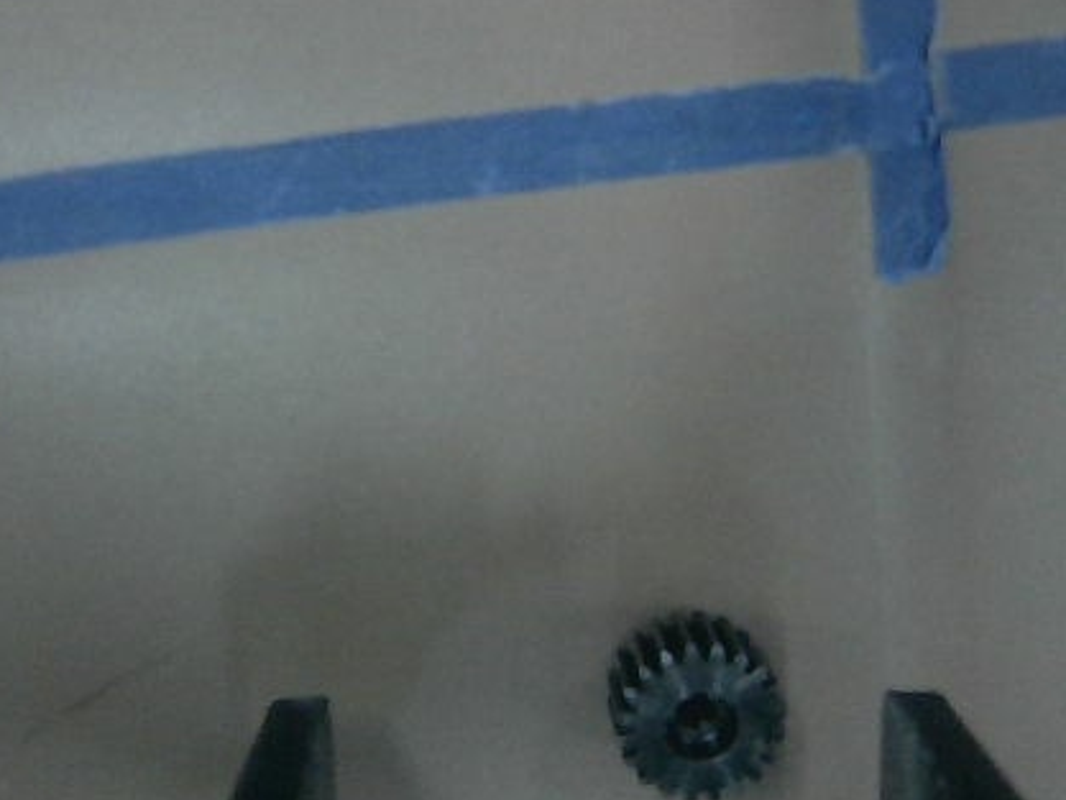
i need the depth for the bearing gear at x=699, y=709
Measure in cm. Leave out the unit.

15

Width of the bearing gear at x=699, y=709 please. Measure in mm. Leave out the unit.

21

